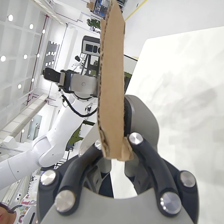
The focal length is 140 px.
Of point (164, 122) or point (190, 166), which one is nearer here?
point (190, 166)

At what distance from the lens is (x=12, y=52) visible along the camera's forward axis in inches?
182.31

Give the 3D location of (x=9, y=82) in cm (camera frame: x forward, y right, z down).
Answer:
(493.0, -350.8, -101.8)

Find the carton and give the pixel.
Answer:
(111,78)

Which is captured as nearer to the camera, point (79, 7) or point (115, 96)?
point (115, 96)

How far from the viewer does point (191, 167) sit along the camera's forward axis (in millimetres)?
235

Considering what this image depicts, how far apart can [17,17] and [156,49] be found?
18.700ft

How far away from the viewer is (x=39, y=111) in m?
5.645

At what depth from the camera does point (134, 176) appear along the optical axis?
94mm

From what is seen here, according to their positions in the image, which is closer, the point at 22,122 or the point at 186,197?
the point at 186,197

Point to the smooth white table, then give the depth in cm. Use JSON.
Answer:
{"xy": [219, 102], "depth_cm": 20.8}

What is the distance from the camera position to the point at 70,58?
5.522 metres

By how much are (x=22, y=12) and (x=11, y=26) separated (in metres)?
0.657

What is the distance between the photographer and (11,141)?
4607 millimetres

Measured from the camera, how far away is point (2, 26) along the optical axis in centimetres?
397.1

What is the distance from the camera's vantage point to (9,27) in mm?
4196

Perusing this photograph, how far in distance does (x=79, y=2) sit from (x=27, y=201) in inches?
202.03

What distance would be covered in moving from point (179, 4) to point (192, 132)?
2021 mm

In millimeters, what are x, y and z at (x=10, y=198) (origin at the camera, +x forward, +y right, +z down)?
(3564, -2496, 2123)
